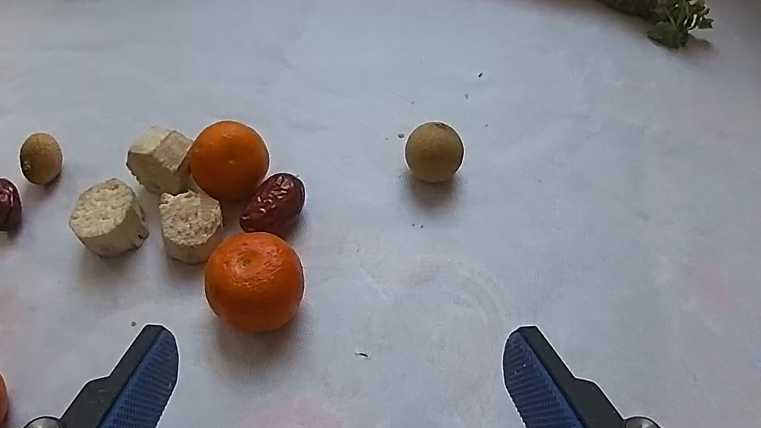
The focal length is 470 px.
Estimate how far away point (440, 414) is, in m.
0.14
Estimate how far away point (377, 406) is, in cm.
14.2
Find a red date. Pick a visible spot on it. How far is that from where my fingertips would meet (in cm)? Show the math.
Where the fingertips would meet: pixel (335, 335), depth ≈ 12.9 cm
Red date: pixel (276, 201), depth ≈ 17.2 cm
Ahead = object depth - fingertip depth = 17.2 - 12.9 = 4.3 cm
Right of the fingertips ≈ -2.2 cm
Down from the fingertips ≈ -3.9 cm
Straight-line distance = √(ahead² + right² + down²) = √(4.3² + (-2.2)² + (-3.9)²) = 6.2 cm
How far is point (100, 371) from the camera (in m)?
0.15
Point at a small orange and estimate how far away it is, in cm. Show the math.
Position in the image: (255, 273)
Edges: (204, 281), (303, 281)
Size in pixels = 303 - 204 = 99 px
Physical size ≈ 3.2 cm
Distance from the camera = focal length · physical size / size in pixels = 470 · 3.2 / 99 = 15.2 cm
